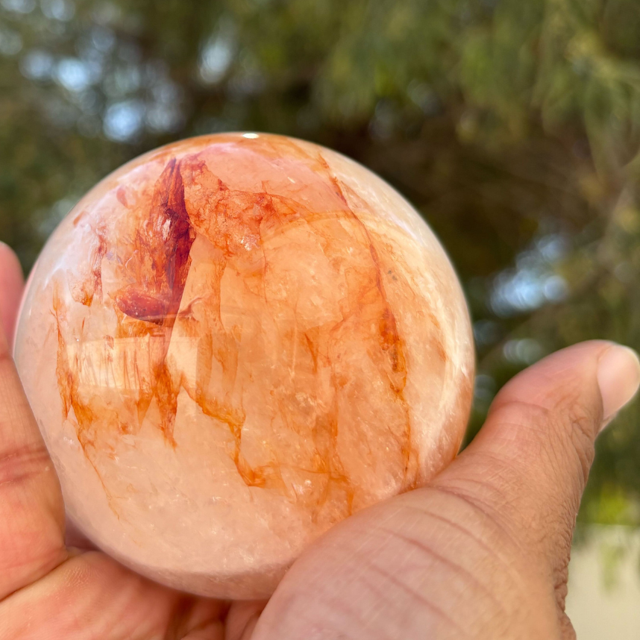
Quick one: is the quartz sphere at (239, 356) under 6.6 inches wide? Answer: yes
